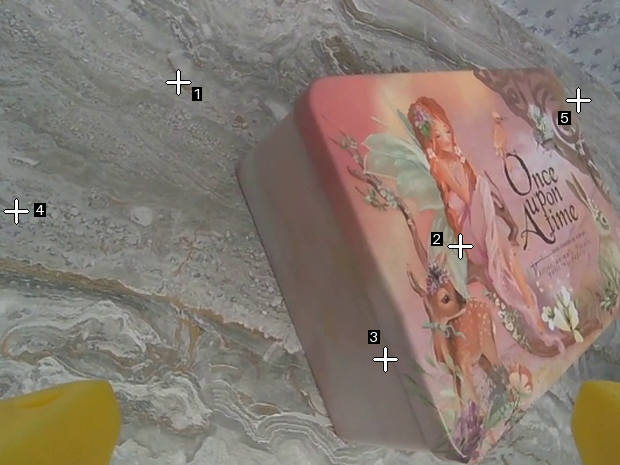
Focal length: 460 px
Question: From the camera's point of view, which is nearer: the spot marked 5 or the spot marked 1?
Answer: The spot marked 1.

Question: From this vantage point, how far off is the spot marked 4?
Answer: 20.3 cm.

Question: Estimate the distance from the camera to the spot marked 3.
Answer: 19.7 cm.

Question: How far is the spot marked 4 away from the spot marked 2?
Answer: 20.0 cm.

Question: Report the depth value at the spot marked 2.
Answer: 21.8 cm.

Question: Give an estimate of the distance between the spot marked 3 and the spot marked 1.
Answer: 18.8 cm.

